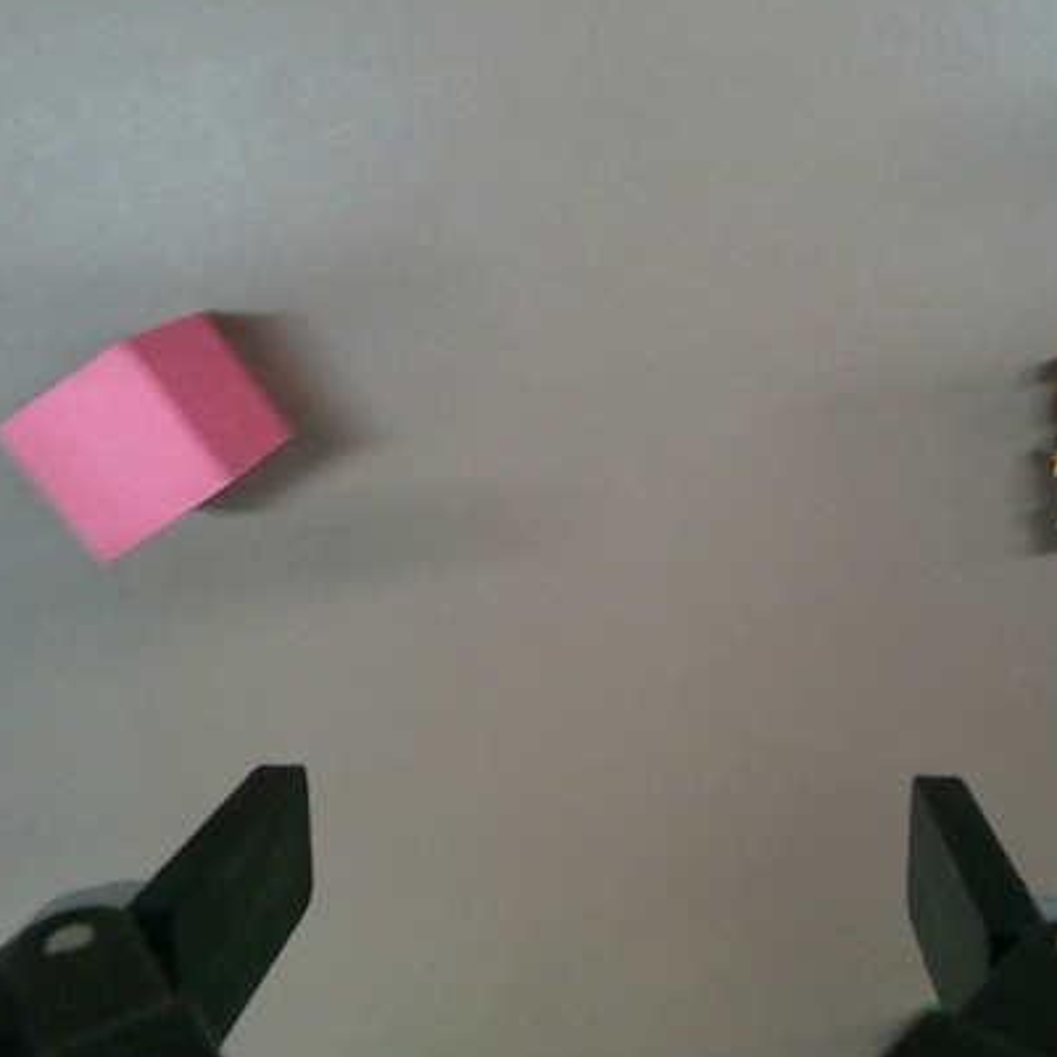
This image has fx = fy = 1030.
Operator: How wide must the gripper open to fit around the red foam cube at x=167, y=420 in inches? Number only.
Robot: 2.2
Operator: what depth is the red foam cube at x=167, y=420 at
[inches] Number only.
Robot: 13.5
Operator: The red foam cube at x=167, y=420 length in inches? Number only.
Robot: 3.3
